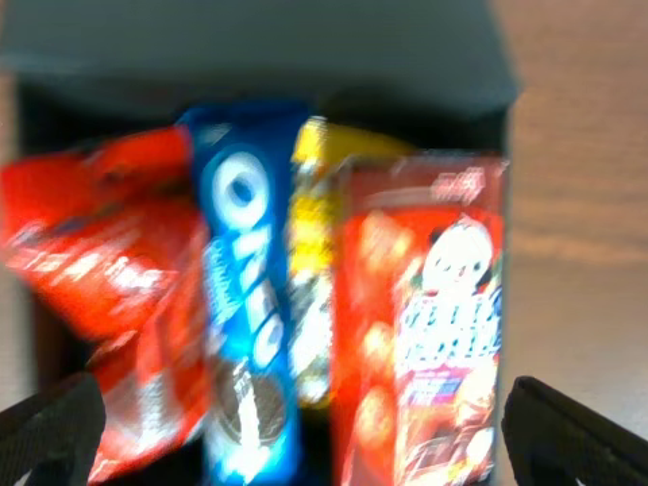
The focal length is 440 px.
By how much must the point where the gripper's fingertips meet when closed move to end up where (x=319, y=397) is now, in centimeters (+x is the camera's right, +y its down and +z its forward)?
(0.3, 4.3, 12.2)

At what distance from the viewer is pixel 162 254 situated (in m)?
0.163

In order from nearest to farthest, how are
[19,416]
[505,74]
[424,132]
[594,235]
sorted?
[19,416]
[505,74]
[424,132]
[594,235]

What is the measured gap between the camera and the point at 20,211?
14.0 cm

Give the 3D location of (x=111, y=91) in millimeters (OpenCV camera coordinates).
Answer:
(-81, -57, 161)

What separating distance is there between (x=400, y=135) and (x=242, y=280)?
0.390ft

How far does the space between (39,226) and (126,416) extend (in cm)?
7.9

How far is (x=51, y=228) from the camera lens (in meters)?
0.146

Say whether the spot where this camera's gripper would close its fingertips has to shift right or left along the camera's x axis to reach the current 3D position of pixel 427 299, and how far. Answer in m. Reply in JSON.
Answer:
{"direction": "right", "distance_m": 0.045}

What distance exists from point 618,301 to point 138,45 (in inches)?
13.63

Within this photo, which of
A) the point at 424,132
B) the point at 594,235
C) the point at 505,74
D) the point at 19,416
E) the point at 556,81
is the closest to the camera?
the point at 19,416

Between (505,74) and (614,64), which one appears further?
(614,64)

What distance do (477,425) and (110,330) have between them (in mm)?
158

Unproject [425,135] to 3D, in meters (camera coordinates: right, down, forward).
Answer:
(0.053, -0.057, 0.235)

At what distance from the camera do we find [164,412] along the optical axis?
6.71 inches

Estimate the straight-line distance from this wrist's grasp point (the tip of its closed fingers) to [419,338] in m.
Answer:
0.086

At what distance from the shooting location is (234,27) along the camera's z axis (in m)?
0.161

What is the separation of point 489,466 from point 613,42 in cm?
28.3

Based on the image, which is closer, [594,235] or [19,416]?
[19,416]

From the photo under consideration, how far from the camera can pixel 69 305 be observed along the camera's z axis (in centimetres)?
16.1

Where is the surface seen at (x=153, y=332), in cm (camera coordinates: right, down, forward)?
(-6.7, 3.5, 16.8)

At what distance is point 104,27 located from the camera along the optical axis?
0.481 feet

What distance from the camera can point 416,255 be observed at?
0.548 feet

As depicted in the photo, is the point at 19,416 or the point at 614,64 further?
the point at 614,64

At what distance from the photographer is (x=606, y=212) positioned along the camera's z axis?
31.4 cm

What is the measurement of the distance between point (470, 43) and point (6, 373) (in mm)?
273

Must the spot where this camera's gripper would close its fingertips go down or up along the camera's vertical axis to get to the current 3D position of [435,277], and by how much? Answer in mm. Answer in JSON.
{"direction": "up", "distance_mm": 21}
